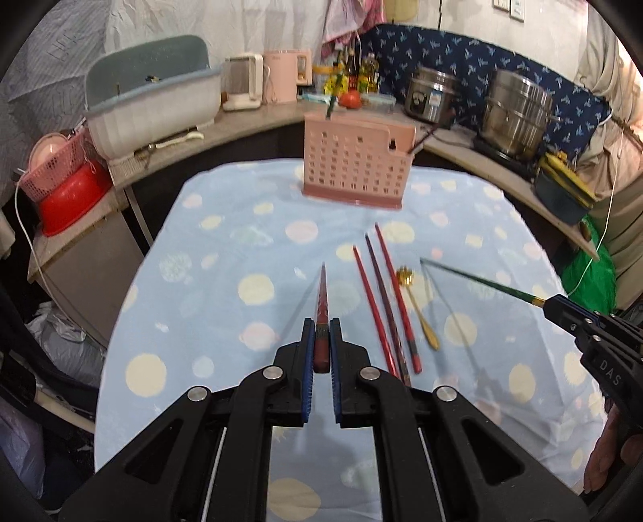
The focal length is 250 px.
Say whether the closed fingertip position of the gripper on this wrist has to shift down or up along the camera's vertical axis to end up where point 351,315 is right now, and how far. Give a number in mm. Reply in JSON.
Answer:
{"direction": "down", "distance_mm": 28}

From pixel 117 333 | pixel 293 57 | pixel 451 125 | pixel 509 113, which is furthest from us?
pixel 451 125

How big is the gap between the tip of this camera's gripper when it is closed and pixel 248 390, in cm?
7.1

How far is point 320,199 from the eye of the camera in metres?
0.430

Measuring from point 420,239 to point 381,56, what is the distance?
1348 millimetres

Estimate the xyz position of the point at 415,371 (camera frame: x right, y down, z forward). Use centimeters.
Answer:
(10.0, 11.9, 23.2)

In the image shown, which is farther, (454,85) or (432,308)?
(454,85)

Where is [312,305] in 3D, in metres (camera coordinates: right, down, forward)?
(-0.011, 0.052, 0.287)

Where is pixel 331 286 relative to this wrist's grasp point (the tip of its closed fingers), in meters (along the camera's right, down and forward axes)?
(0.013, -0.003, 0.177)

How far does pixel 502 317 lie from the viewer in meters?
0.276

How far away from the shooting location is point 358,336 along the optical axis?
26.2 centimetres

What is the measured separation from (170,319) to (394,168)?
398 millimetres

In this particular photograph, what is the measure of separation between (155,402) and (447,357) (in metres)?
0.326

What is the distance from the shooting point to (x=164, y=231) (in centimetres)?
35.3

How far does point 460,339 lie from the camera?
259mm

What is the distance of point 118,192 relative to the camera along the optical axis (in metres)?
0.475

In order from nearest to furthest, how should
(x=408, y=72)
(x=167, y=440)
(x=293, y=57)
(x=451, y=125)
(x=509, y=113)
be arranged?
(x=167, y=440) → (x=509, y=113) → (x=293, y=57) → (x=451, y=125) → (x=408, y=72)

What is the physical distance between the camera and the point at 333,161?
390 mm

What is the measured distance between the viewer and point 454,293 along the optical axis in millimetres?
306

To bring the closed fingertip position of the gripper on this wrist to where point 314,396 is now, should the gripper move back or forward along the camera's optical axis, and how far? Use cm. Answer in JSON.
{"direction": "forward", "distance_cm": 8.2}

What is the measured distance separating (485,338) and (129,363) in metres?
0.436

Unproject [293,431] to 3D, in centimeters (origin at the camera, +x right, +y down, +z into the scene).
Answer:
(-2.6, 15.7, 18.6)

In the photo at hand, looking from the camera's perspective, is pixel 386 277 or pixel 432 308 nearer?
pixel 432 308

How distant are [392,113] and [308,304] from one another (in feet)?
3.354

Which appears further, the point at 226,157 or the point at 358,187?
the point at 226,157

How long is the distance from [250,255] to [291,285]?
0.076 m

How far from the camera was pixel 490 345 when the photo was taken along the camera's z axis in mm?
248
